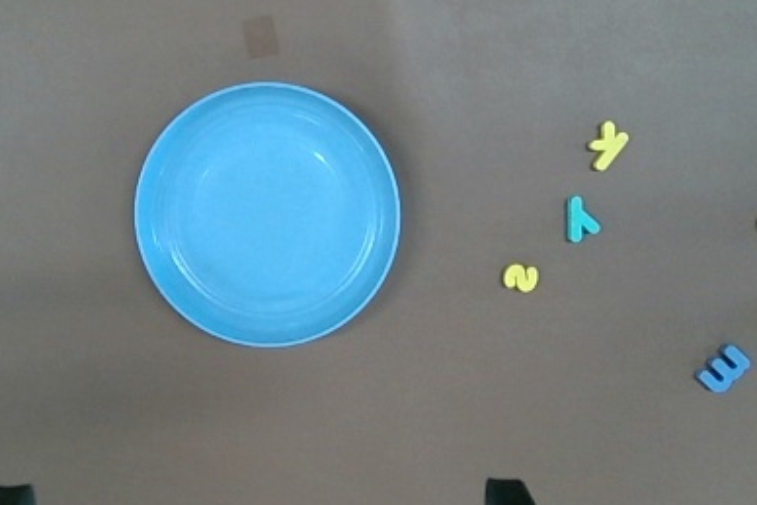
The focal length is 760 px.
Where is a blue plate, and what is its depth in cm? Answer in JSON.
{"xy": [270, 207], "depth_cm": 57.9}
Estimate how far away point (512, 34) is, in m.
0.567
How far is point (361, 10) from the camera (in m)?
0.568
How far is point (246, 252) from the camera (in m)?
0.583
